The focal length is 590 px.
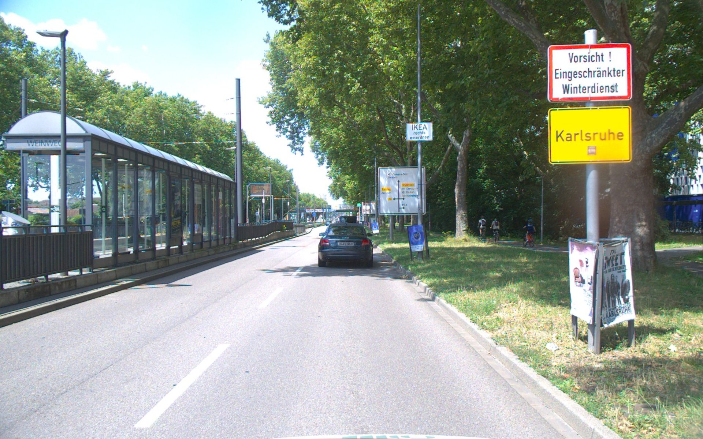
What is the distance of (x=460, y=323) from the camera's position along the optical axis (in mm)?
9254

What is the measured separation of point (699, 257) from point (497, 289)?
56.1 ft

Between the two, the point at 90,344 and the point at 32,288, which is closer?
the point at 90,344

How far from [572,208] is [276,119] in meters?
25.0

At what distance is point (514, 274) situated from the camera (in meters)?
14.7

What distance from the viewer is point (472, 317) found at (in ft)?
29.9

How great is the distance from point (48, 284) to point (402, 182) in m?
31.8

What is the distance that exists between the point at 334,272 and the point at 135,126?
2217 inches

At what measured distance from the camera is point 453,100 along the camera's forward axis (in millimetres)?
22666

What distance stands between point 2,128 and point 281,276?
36193mm

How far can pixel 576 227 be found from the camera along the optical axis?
159 ft

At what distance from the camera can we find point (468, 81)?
64.4ft

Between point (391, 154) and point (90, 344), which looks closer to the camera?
point (90, 344)

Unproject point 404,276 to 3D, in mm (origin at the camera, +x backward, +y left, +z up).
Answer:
(-17621, -1402, -1705)

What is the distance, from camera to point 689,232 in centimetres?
4441

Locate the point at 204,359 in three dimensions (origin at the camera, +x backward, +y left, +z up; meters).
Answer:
(-6.79, 1.75, -1.57)

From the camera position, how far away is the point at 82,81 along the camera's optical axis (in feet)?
191

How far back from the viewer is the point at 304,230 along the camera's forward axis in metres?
75.8

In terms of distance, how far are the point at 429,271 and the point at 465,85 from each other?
256 inches

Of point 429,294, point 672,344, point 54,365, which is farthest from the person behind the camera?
point 429,294

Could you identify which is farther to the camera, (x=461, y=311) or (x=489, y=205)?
(x=489, y=205)

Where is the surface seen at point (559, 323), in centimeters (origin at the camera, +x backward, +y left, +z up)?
(-832, -285, -145)

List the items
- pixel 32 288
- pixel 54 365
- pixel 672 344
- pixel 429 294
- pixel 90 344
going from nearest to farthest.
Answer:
pixel 54 365
pixel 672 344
pixel 90 344
pixel 32 288
pixel 429 294
